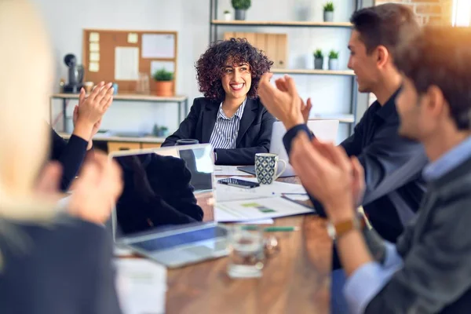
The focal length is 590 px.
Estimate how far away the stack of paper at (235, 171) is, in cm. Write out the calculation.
Edge pixels: (214, 173), (251, 174)
Real span ≈ 15.0 cm
Apparent span = sqrt((251 - 214)^2 + (174 - 173)^2) = 37 px
Distance from the camera = focal length * real span / apparent span = 590 * 15.0 / 37 = 239.2 cm
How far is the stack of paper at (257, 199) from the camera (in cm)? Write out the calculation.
Edge pixels: (214, 208), (312, 209)
Real span ≈ 30.3 cm
Apparent span = sqrt((312 - 214)^2 + (209 - 208)^2) = 98 px
Distance from the camera = focal length * real span / apparent span = 590 * 30.3 / 98 = 182.4 cm
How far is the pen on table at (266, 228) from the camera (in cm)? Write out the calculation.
Edge pixels: (242, 228), (297, 229)
Real span ≈ 14.6 cm
Apparent span = sqrt((297 - 242)^2 + (229 - 228)^2) = 55 px
Distance from the camera = focal length * real span / apparent span = 590 * 14.6 / 55 = 156.6 cm
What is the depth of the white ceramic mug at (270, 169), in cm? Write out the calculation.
Edge pixels: (254, 168), (286, 168)
Real span ≈ 11.4 cm
Apparent span = 286 - 254 = 32 px
Distance from the camera = focal length * real span / apparent span = 590 * 11.4 / 32 = 210.2 cm
